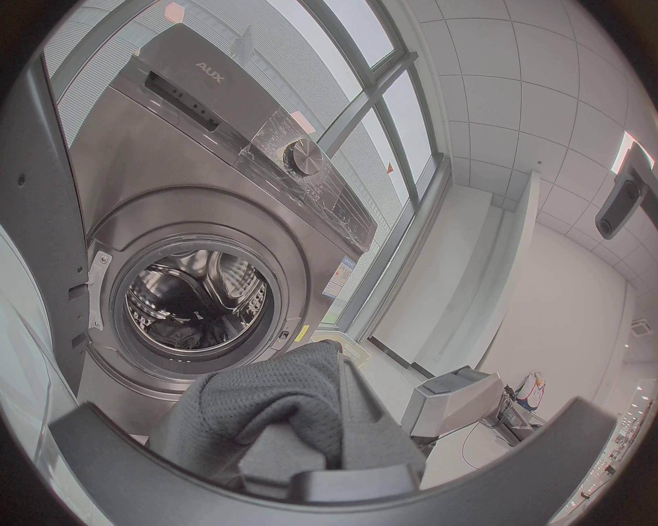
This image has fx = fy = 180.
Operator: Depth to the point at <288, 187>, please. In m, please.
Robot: 0.262 metres
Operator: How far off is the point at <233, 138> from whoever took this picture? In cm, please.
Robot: 18.1 centimetres
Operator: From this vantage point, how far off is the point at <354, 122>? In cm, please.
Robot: 98.9 centimetres
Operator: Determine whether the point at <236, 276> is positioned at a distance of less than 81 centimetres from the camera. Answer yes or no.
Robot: yes
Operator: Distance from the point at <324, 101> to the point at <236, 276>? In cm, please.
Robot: 125.0 centimetres
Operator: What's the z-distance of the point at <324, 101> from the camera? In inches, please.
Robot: 37.6 inches
